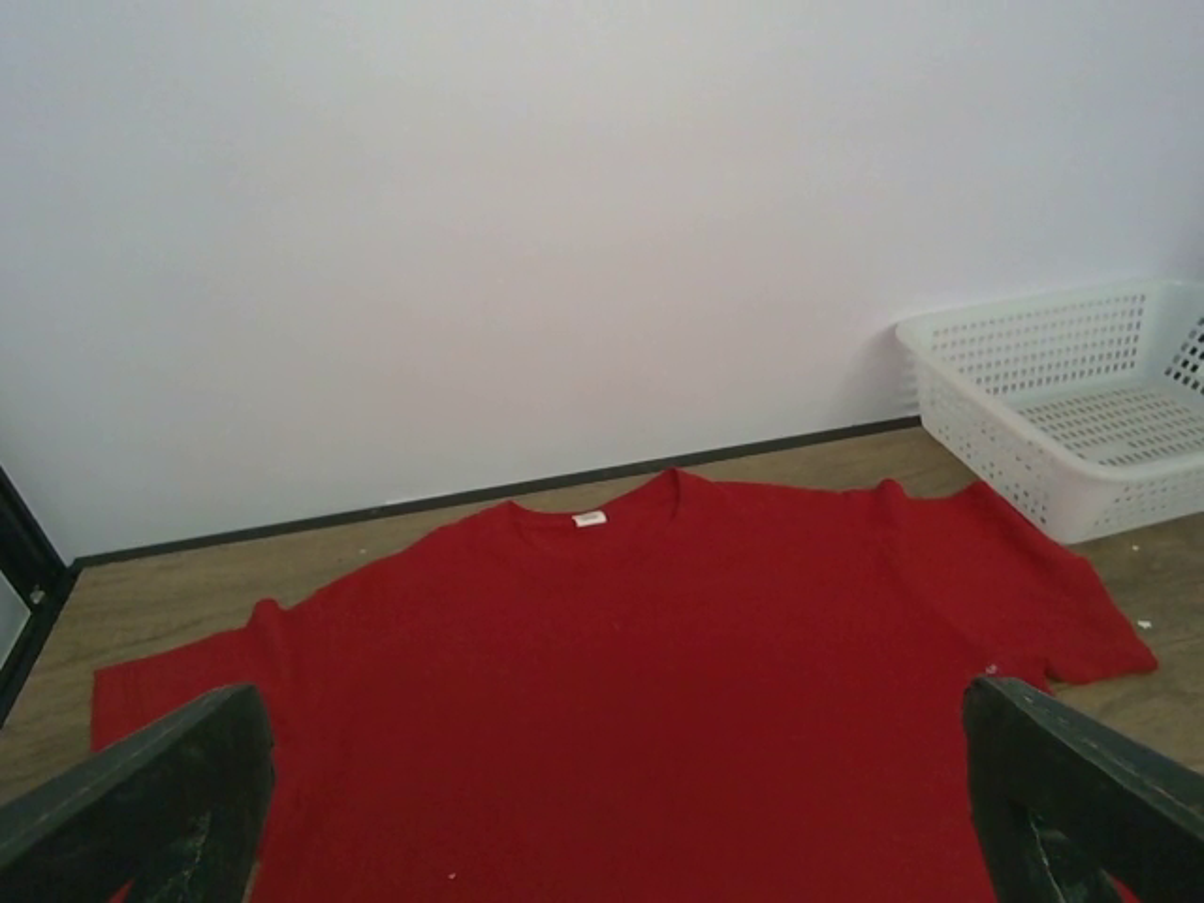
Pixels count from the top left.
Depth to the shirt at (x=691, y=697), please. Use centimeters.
48.7 centimeters
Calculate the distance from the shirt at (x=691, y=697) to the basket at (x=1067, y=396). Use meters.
0.555 meters
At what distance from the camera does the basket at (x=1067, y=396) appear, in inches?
30.1 inches
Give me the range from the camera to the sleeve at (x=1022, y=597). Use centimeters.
54.4 centimeters
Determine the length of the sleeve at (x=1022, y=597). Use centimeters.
21.9 centimeters
